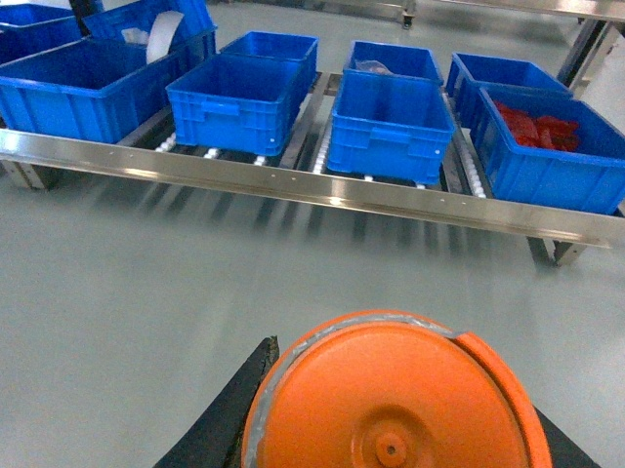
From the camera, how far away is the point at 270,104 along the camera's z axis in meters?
1.036

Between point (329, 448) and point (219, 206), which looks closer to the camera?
point (329, 448)

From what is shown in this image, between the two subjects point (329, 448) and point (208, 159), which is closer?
point (329, 448)

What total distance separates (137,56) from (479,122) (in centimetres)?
122.5

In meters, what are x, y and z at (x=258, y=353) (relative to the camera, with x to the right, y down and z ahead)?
(-0.014, 0.025, 0.088)

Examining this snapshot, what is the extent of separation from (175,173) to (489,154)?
3.055ft

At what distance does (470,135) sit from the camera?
1.389 m

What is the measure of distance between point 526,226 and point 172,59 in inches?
50.01

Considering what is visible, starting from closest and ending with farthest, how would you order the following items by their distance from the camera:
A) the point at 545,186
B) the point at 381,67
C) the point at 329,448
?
1. the point at 329,448
2. the point at 545,186
3. the point at 381,67

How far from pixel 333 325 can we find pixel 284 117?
1.169 m

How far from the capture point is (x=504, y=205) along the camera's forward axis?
3.429 feet

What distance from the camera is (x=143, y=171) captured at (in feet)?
3.696

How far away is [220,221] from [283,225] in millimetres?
234

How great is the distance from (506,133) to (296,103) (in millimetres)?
683

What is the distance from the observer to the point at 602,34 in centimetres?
140.6

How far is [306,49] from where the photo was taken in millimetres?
1732

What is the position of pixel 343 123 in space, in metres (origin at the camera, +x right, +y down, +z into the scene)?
(0.063, -0.312, 1.019)

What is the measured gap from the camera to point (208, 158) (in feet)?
3.514

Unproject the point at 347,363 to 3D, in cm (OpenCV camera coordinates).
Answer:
(0.5, 2.1, 6.8)

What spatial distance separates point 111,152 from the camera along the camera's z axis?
110.1 centimetres

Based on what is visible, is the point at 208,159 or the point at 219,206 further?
the point at 219,206

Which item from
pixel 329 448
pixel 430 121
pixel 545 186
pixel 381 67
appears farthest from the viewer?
pixel 381 67

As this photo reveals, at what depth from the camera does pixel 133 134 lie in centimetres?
115.8
